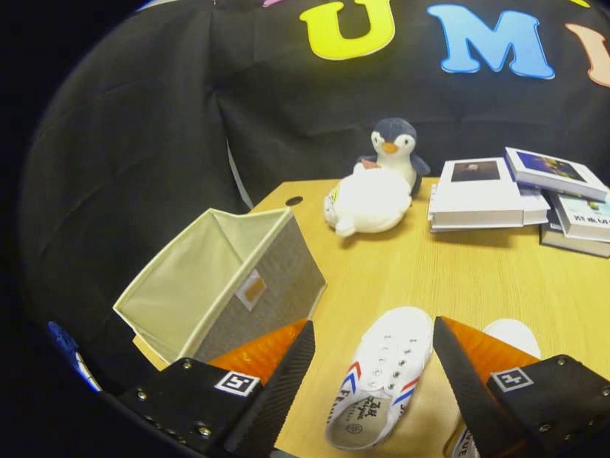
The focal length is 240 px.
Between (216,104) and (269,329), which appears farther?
(216,104)

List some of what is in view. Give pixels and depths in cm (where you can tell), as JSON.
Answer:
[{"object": "wooden table", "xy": [559, 301], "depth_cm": 18.5}, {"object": "fabric storage box", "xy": [225, 286]}]

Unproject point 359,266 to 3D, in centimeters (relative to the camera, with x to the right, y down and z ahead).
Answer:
(9.5, 7.8, 42.3)

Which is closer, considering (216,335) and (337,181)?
(216,335)

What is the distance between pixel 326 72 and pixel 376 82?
172mm

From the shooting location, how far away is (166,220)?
85.4 cm

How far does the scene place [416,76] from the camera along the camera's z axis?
1.710ft

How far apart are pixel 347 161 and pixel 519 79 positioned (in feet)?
2.194

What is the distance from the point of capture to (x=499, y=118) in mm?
467

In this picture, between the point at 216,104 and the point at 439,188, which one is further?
the point at 216,104

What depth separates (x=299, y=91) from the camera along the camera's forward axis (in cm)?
72.8

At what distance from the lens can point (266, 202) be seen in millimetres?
839

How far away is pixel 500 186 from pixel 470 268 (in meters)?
0.194

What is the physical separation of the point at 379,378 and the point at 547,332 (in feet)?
0.775

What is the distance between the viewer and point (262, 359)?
10.0 cm

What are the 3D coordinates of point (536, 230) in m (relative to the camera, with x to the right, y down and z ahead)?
(0.427, 0.004, 0.304)

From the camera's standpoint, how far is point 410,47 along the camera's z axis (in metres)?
0.463

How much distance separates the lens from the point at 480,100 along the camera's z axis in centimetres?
46.6
